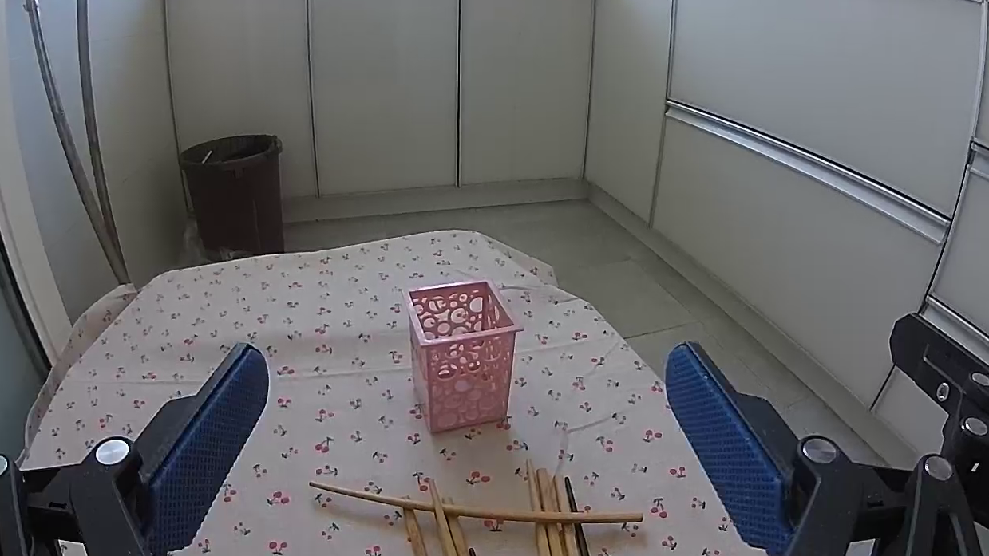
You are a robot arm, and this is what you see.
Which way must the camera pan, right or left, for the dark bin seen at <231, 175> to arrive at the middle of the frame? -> Left
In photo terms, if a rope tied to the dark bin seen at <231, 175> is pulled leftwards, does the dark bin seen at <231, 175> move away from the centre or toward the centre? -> Away from the centre
